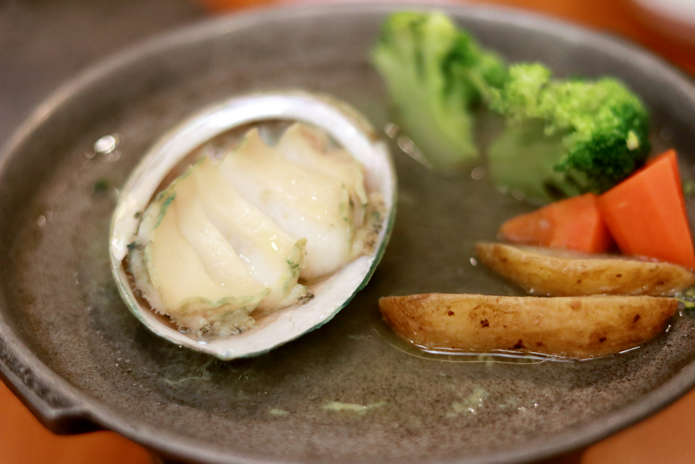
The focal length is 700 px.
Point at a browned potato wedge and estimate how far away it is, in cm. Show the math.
Location: (529, 323)
Endpoints: (385, 318), (664, 323)
Size in pixels = √((664 - 385)² + (323 - 318)²) = 279 px
True size ≈ 6.7 cm
Depth = focal length · true size / size in pixels = 700 · 6.7 / 279 = 16.8 cm
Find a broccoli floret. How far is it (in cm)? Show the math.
Location: (566, 133)
Endpoints: (503, 133), (648, 135)
Size in pixels = √((648 - 503)² + (135 - 133)²) = 145 px
True size ≈ 4.1 cm
Depth = focal length · true size / size in pixels = 700 · 4.1 / 145 = 19.8 cm
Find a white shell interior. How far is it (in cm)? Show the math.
Location: (214, 126)
Endpoints: (143, 323), (358, 114)
Size in pixels = √((358 - 143)² + (323 - 114)²) = 300 px
True size ≈ 8.4 cm
Depth = focal length · true size / size in pixels = 700 · 8.4 / 300 = 19.6 cm
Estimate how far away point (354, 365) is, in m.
0.174
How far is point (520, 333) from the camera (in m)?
0.167
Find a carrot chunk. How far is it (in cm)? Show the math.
Location: (562, 225)
Endpoints: (499, 228), (604, 225)
Size in pixels = √((604 - 499)² + (228 - 225)²) = 105 px
True size ≈ 2.9 cm
Depth = focal length · true size / size in pixels = 700 · 2.9 / 105 = 19.3 cm
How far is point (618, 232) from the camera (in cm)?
18.8
